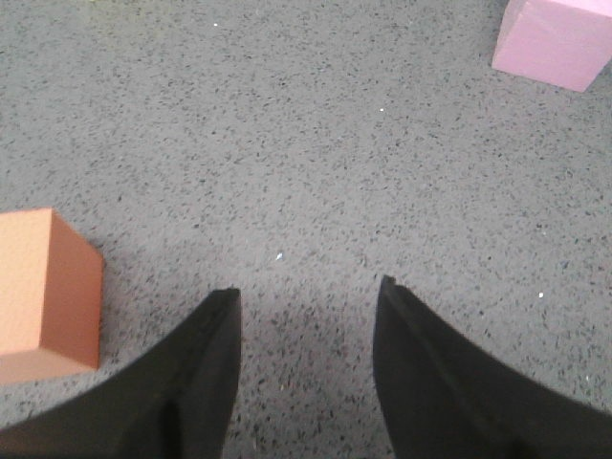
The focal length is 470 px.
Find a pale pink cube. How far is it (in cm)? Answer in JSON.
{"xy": [556, 42], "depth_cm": 29.1}
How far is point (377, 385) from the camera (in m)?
0.12
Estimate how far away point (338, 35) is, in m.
0.34
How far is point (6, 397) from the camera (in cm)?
22.3
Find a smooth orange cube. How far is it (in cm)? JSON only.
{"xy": [52, 268], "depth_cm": 19.5}
